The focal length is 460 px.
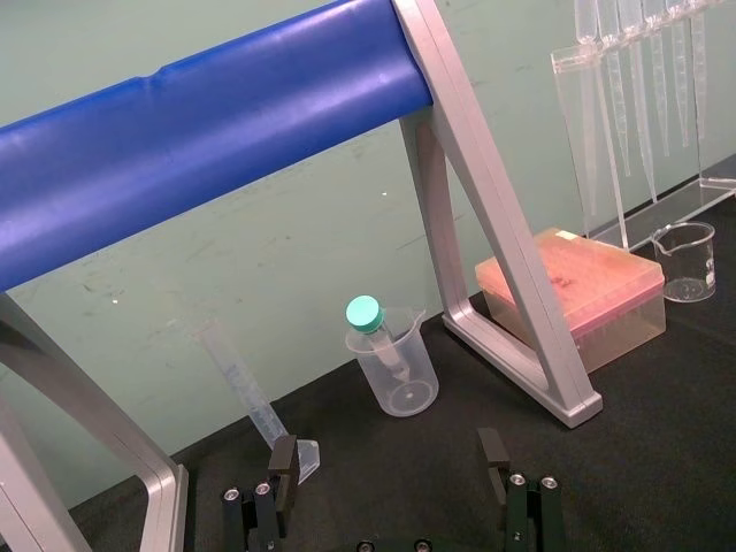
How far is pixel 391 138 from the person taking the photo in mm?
650

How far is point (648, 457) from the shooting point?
0.239 m

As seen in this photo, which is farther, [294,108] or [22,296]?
[22,296]

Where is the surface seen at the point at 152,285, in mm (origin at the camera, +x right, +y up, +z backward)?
(-311, -14, -643)

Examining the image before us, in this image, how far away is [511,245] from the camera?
25.3 centimetres

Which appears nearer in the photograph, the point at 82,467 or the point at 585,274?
the point at 585,274

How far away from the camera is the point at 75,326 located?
2.092 ft

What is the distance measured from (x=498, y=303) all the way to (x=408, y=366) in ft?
0.293

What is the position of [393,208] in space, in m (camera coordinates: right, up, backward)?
(0.033, 0.102, -0.692)

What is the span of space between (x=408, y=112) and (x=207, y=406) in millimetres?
625

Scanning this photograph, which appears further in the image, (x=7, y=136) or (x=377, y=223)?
(x=377, y=223)

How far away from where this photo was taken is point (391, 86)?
24.9 cm

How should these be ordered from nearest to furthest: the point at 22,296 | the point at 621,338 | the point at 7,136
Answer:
the point at 7,136 → the point at 621,338 → the point at 22,296

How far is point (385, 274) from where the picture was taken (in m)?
0.726

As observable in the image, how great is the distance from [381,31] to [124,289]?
544 mm

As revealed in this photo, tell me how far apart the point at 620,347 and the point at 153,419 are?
2.243 feet

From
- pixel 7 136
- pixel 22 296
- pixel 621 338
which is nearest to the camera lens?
pixel 7 136

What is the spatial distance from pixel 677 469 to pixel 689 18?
0.892 feet

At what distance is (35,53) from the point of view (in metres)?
0.521

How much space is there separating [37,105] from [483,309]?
0.561 m

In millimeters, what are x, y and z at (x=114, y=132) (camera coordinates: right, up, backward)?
(-131, 73, -231)

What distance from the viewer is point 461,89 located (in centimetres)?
24.8

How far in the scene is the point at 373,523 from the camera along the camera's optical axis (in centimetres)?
27.6
